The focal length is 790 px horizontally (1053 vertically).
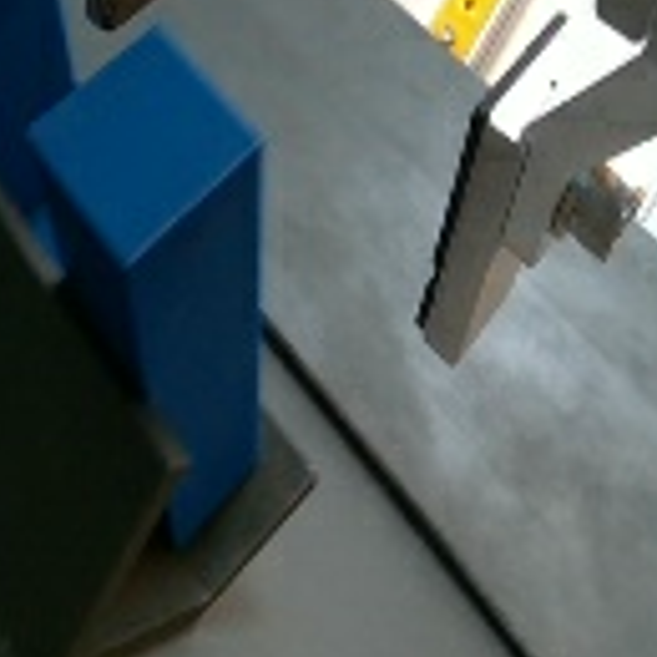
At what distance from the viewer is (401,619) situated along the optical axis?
0.297 meters

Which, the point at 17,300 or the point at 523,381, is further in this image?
the point at 523,381

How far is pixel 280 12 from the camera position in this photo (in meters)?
0.496

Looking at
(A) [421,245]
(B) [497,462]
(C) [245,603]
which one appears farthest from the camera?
(A) [421,245]

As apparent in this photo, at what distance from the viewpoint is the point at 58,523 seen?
6.01 inches

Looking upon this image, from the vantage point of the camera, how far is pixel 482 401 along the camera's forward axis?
0.395 m

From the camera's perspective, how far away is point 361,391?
38.7 cm

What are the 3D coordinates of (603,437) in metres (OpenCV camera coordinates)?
(0.129, 0.038, 0.396)

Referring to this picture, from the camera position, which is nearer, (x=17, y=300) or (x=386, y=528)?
(x=17, y=300)

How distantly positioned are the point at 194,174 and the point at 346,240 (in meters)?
0.296

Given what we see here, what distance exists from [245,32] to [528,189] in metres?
0.402

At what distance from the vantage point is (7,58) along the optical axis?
17.2cm

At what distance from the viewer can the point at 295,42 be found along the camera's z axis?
48.5 cm

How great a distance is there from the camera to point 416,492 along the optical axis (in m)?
0.369

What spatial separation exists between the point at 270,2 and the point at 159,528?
353 mm

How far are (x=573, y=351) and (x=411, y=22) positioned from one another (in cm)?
19.3

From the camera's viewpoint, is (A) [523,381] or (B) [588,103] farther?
(A) [523,381]

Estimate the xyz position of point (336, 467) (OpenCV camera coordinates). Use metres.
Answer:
(0.003, 0.045, 0.352)

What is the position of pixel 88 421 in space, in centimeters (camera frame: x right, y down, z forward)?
(-4.7, 1.4, 15.0)

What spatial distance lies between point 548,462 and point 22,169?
0.898 feet

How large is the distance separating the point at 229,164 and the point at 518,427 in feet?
0.934

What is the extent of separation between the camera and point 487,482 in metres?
0.376

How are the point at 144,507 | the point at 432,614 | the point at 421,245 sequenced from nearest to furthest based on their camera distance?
1. the point at 144,507
2. the point at 432,614
3. the point at 421,245
